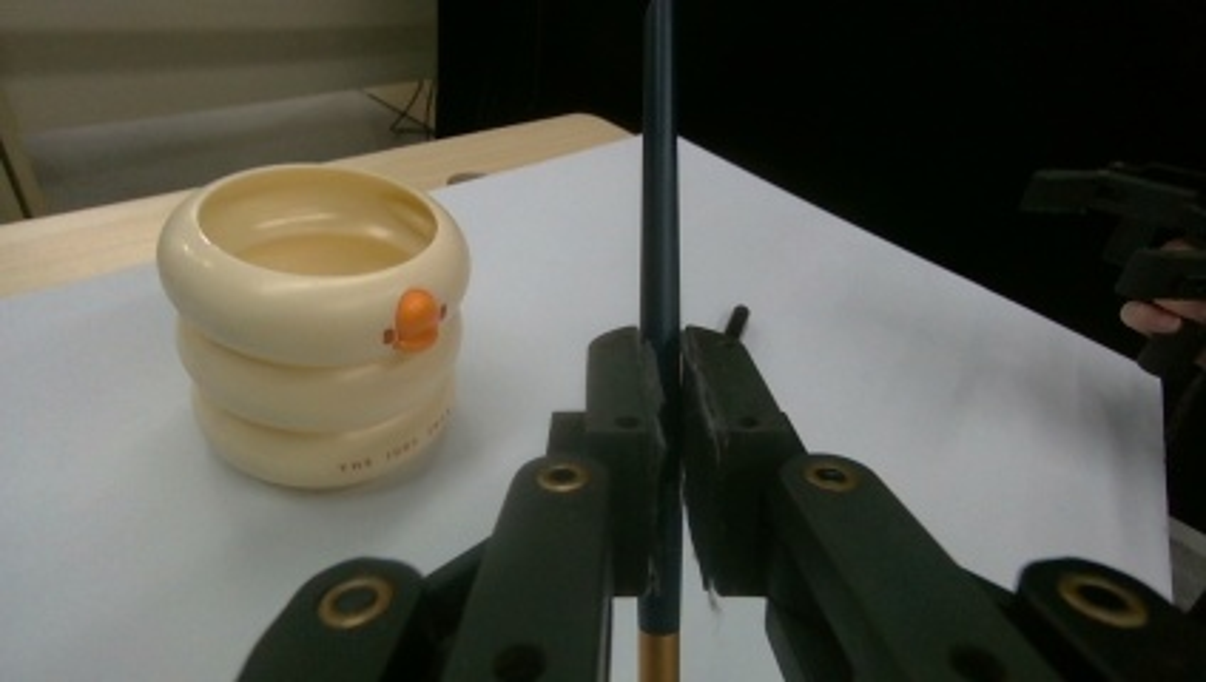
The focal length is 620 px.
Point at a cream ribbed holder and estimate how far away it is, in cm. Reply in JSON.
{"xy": [311, 257], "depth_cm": 25.4}
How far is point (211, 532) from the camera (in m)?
0.221
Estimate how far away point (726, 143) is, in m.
1.262
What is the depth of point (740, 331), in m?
0.388
